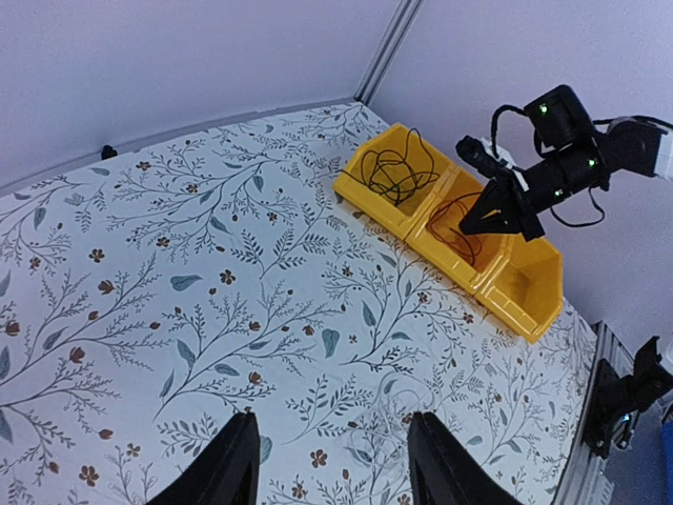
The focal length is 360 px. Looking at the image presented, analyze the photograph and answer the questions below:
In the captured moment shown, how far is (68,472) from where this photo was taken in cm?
19.0

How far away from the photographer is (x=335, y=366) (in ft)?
1.133

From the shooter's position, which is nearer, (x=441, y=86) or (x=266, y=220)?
(x=266, y=220)

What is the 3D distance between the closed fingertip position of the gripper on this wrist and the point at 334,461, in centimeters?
23.7

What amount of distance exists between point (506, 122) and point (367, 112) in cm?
28.6

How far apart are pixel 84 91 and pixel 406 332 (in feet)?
1.582

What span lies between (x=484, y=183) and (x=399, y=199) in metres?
0.228

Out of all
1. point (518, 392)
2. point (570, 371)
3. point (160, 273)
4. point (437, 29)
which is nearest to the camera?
point (160, 273)

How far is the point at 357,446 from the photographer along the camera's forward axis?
0.983 feet

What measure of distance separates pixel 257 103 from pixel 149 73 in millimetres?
222

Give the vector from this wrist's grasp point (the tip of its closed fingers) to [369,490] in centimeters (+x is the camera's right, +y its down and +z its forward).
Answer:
(3.3, 17.0, 18.1)

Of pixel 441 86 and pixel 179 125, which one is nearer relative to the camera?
pixel 179 125

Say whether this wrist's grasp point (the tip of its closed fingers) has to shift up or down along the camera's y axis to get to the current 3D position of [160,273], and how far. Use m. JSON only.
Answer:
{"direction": "up", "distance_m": 0.026}

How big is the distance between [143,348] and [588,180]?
1.649ft

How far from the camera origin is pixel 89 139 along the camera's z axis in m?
0.384

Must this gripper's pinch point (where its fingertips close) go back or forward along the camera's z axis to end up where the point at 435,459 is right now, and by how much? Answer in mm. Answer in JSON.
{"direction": "back", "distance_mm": 25}

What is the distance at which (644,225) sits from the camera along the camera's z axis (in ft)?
1.613

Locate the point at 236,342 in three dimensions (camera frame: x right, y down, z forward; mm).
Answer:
(-91, 89, 322)

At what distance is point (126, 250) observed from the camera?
1.084ft

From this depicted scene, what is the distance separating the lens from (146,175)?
40.0 cm

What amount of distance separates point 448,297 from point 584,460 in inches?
13.22

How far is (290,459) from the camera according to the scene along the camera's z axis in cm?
27.2

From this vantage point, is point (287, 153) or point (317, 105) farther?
point (317, 105)

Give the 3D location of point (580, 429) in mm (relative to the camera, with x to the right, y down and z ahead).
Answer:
(375, 275, 405)

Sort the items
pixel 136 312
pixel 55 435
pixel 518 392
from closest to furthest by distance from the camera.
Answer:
pixel 55 435 < pixel 136 312 < pixel 518 392

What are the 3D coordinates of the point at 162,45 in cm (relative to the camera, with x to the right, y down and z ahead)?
(-21.3, -25.2, 36.5)

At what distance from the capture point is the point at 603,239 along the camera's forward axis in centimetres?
55.7
